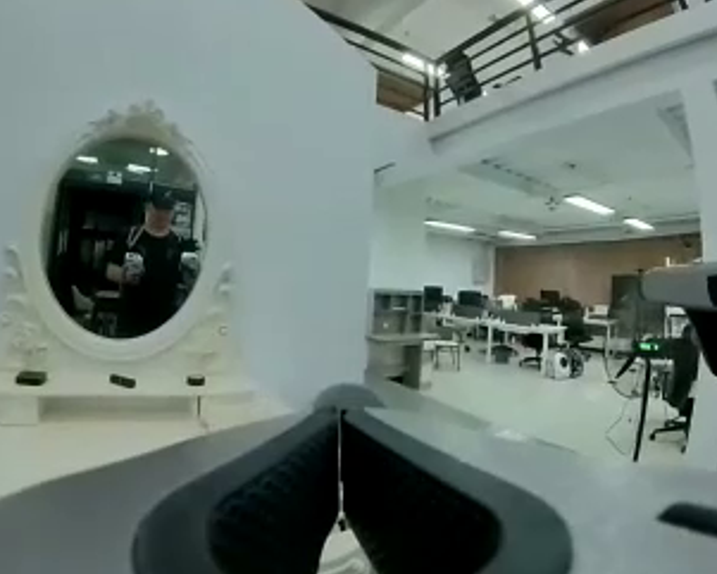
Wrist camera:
(1) Compare the point at (260, 72) with the point at (451, 25): which one is closer to the camera?
Solution: point at (260, 72)
(2) The point at (558, 351) vs the point at (482, 191): how much deeper into the scene is the first, in centimetres? Just the number.
Solution: 83
(3) Identify whichever of the point at (396, 196) and the point at (3, 182) lies farther from the camera.
Solution: point at (396, 196)
(4) Quick check: how far is the point at (387, 222) from the point at (558, 351), in centimetres? Just the number.
Solution: 352
(5) What depth does the camera see the point at (387, 222) at, in centimetres? Just the number.
Solution: 464
(6) Tell me how far it is between the point at (260, 72) and the point at (3, 182). Measure in centimetres. Just the number.
Solution: 84
